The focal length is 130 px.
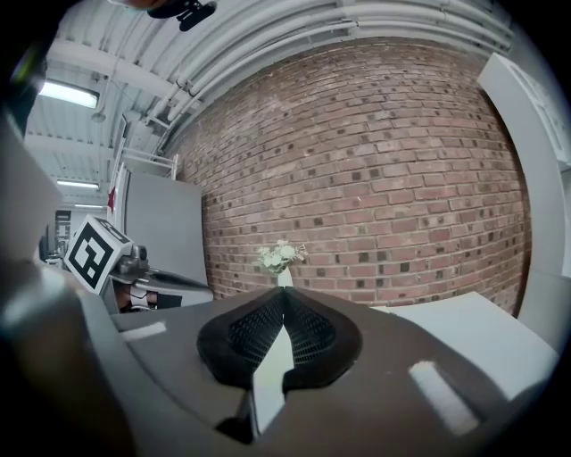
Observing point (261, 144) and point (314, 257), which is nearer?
point (314, 257)

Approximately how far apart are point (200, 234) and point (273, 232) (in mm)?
551

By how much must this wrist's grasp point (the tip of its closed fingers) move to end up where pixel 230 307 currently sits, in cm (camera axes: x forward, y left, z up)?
(-4.2, 2.3, 0.7)

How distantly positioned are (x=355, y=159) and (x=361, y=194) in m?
0.16

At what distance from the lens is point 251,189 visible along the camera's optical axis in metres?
0.75

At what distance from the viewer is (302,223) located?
2.048 feet

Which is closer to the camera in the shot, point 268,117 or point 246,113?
point 268,117

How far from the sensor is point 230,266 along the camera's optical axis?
32.35 inches

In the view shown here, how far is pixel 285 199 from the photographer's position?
66.1cm

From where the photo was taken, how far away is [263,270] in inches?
28.18

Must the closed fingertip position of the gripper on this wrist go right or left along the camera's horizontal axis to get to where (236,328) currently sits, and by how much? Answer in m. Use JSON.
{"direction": "left", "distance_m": 0.017}

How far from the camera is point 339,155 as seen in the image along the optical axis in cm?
55.1

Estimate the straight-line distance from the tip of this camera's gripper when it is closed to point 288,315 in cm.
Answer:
2.4

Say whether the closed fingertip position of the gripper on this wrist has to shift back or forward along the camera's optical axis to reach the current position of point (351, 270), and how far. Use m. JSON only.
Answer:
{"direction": "forward", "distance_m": 0.425}

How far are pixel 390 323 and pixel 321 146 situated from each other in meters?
0.70

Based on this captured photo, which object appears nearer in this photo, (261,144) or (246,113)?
(261,144)

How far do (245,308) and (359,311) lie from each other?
0.06 metres

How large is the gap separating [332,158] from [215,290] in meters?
1.15

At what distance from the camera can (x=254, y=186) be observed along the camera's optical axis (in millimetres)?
743

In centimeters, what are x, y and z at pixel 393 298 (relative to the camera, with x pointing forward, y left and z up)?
(44.5, -46.7, -31.9)

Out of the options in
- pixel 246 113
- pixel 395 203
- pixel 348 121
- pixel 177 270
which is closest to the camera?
pixel 395 203

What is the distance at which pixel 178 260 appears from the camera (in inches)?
26.40

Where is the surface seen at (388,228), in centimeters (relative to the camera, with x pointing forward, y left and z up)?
(47.1, -41.9, -1.3)

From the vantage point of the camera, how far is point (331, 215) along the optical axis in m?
0.57

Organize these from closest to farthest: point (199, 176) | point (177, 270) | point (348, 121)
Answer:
point (348, 121), point (177, 270), point (199, 176)

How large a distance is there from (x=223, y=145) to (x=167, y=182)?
1.583ft

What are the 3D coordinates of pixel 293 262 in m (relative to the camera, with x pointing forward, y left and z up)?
(0.642, -0.040, -0.186)
